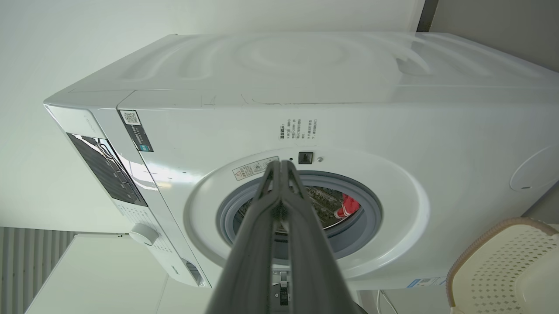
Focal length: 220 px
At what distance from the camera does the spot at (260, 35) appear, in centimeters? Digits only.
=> 60.6
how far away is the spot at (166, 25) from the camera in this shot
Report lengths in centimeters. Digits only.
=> 71.1
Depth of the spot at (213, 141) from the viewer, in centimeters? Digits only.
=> 29.1
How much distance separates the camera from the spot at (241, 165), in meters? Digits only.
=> 0.342
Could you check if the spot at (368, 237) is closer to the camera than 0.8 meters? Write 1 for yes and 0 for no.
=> 1
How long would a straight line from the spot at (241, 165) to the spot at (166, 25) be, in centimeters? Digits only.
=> 66.9
